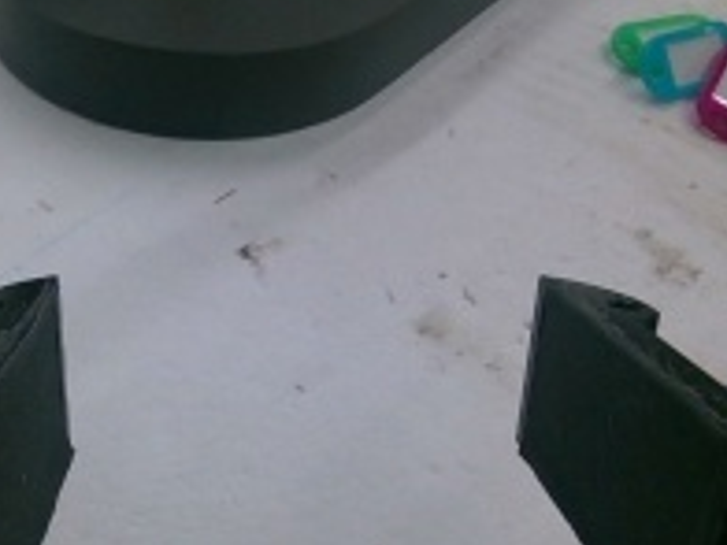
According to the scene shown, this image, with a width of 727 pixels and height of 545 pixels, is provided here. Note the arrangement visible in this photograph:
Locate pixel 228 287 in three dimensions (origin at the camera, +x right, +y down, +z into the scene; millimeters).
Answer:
(-35, 4, 204)

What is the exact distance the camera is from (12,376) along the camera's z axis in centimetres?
8.1

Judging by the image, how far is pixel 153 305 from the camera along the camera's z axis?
0.20m

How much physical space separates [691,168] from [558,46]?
6.9 centimetres

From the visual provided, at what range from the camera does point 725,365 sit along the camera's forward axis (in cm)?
21.7

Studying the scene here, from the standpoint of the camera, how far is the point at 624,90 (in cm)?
29.4

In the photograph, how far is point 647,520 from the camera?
0.09m

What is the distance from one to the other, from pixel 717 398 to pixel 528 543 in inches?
3.95

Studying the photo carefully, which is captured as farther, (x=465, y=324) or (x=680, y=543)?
(x=465, y=324)

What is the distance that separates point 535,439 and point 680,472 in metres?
0.04

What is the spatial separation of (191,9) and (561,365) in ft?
0.74

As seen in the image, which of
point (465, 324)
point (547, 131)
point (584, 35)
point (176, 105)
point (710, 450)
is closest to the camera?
point (710, 450)

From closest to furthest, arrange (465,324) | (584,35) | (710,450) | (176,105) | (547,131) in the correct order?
(710,450) < (465,324) < (176,105) < (547,131) < (584,35)

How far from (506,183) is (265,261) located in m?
0.08

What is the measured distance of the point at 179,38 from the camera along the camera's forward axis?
10.76 inches

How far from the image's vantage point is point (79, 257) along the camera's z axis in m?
0.20

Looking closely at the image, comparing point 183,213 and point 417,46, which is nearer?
point 183,213

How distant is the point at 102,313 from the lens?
0.626 feet

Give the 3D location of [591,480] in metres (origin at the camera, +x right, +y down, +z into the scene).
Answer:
(0.026, 0.024, 0.098)

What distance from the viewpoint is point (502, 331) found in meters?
0.21

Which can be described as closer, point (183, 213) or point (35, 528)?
point (35, 528)

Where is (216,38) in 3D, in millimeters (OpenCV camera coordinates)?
(-51, -80, 277)

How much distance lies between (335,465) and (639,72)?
19.1cm
